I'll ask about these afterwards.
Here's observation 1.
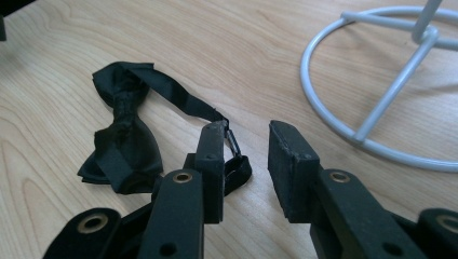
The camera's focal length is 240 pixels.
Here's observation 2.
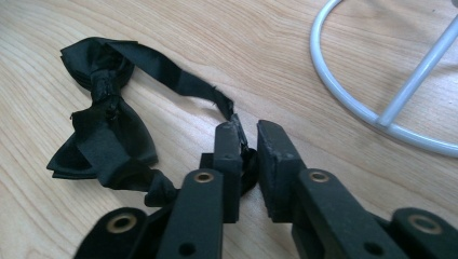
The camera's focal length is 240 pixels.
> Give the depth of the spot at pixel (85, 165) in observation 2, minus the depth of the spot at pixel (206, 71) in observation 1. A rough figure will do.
-0.07m
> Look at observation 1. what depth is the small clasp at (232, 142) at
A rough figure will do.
0.14m
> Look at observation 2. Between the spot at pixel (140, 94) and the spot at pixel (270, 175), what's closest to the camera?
The spot at pixel (270, 175)
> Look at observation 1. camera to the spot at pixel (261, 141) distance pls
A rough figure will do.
0.14m
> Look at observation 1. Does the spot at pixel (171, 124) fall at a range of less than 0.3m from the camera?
Yes
